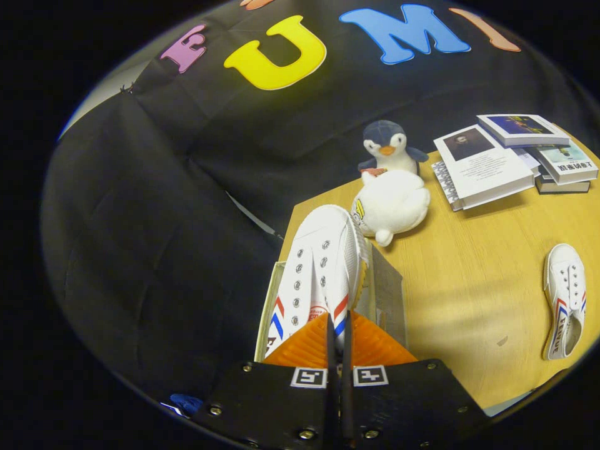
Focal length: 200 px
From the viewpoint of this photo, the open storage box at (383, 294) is 23.5 cm away.
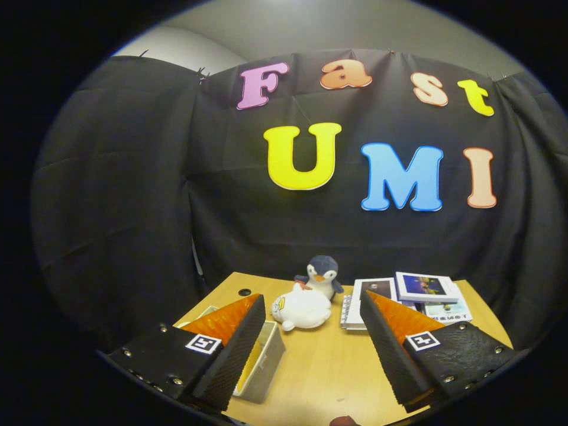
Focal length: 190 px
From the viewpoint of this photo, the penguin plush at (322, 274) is 57.8 cm away.
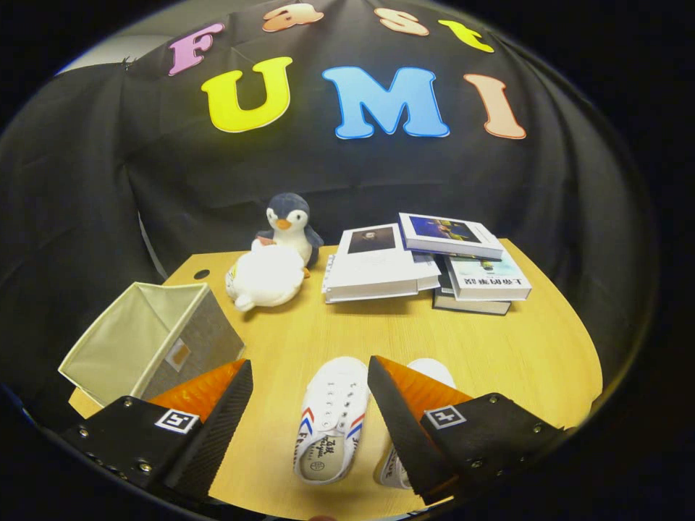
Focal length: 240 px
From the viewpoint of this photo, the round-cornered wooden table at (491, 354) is 32.5 cm away.
